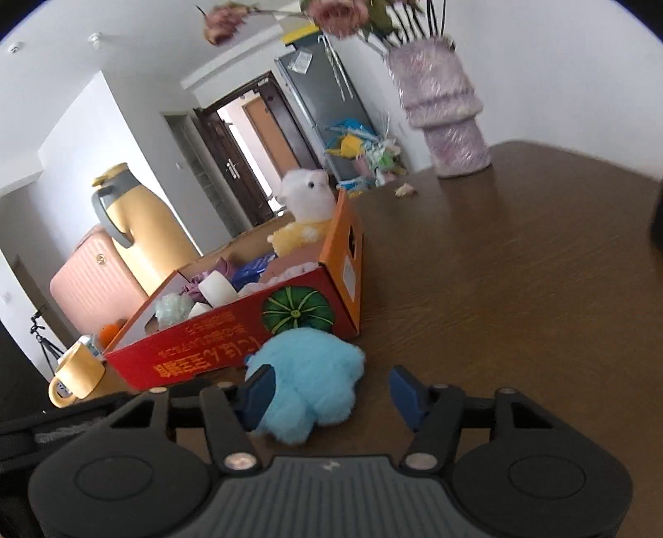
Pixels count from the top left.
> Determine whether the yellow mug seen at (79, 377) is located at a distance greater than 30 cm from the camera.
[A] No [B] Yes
[B] Yes
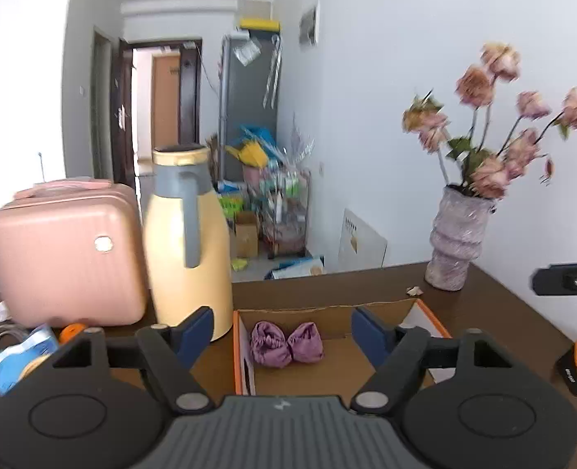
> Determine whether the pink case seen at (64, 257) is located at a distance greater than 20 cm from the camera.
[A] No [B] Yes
[B] Yes
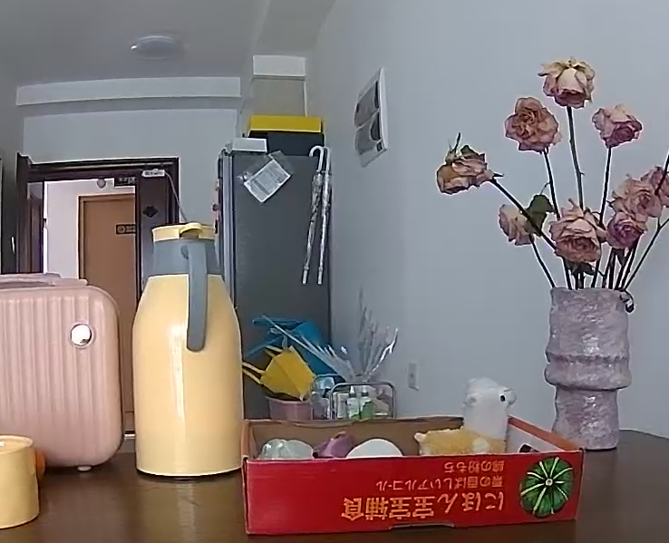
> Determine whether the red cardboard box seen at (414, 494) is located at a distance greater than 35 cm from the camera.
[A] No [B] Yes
[B] Yes
